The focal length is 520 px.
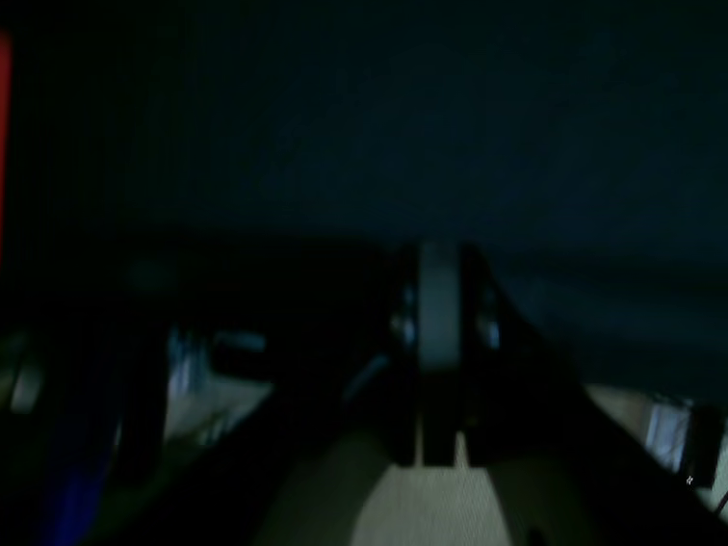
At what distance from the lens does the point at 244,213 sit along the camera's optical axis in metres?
0.136

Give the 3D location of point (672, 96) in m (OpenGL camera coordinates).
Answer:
(0.067, 0.039, -0.108)

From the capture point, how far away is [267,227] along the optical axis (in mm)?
135

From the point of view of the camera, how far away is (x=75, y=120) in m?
0.145

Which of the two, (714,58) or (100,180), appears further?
(100,180)

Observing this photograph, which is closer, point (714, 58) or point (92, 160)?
point (714, 58)

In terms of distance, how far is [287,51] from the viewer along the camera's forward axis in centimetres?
12.9

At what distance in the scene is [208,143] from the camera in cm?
13.7

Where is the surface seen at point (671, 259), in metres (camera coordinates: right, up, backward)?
(0.070, 0.003, -0.112)

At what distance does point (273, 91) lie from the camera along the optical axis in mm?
131

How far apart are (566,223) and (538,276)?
0.014 metres

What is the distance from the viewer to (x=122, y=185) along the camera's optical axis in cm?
14.4

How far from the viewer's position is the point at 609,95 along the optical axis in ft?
0.367

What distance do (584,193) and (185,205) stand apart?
3.84 inches

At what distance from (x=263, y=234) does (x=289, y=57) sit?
42 mm

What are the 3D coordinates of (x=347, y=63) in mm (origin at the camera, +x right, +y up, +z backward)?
(-3, 48, -126)

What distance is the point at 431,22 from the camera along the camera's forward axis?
120 millimetres

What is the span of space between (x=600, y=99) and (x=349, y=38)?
0.193 feet

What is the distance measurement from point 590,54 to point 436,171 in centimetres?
4.2

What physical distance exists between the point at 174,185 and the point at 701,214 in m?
0.126
